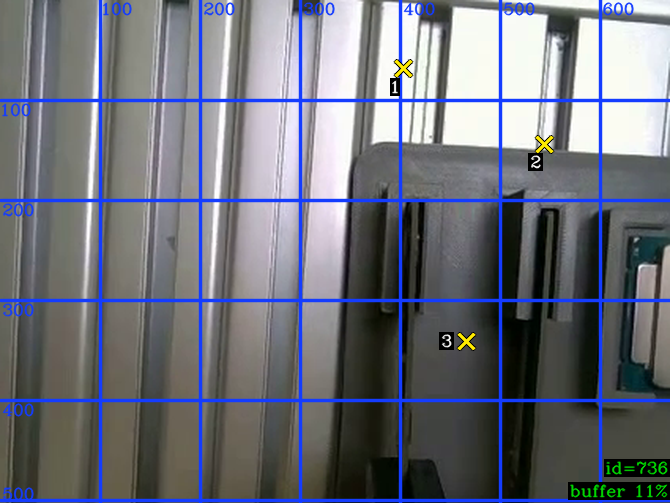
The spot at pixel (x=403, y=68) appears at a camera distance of twenty centimetres.
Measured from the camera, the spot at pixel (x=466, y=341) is nineteen centimetres away.
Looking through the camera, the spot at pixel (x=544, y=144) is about twenty centimetres away.
